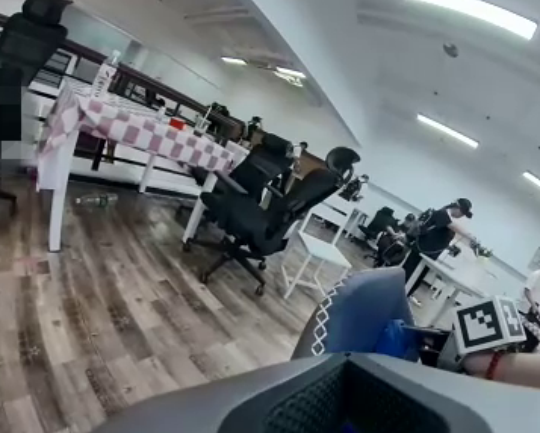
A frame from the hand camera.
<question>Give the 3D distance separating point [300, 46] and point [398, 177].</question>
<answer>3516 mm</answer>
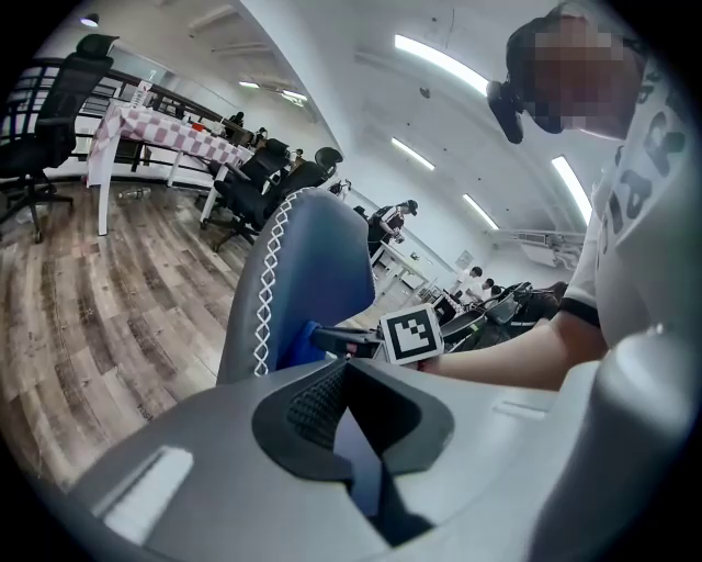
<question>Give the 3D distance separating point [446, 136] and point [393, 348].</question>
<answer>4460 mm</answer>
